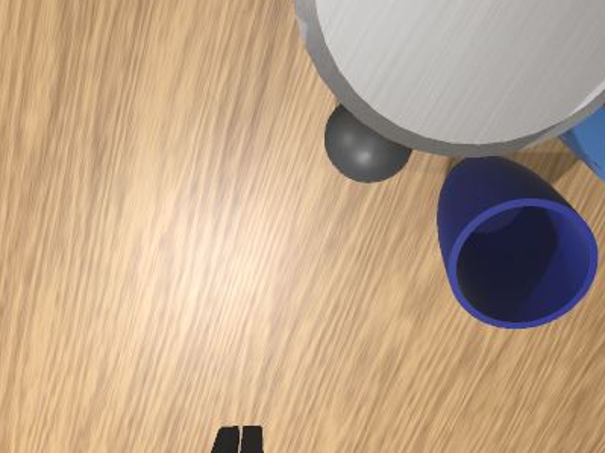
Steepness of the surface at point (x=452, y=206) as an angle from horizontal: 87 degrees
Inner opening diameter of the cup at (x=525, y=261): 40 mm
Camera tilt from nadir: 26 degrees
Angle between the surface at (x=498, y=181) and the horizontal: 88 degrees
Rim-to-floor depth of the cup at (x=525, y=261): 53 mm
